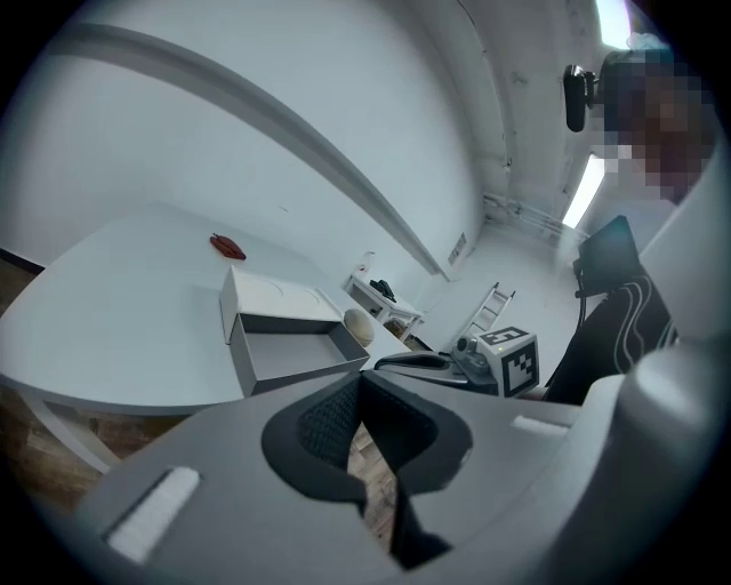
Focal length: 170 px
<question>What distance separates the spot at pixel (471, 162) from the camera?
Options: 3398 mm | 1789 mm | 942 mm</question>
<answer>1789 mm</answer>
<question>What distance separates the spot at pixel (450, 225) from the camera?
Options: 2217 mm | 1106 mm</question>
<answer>2217 mm</answer>
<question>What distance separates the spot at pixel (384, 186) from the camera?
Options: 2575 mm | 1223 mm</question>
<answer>1223 mm</answer>
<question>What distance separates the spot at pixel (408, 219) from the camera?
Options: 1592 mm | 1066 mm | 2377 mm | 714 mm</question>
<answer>1592 mm</answer>
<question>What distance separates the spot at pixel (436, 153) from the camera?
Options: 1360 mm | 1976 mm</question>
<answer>1360 mm</answer>
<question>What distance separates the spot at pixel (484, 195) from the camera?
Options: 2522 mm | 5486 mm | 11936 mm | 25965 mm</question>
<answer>2522 mm</answer>
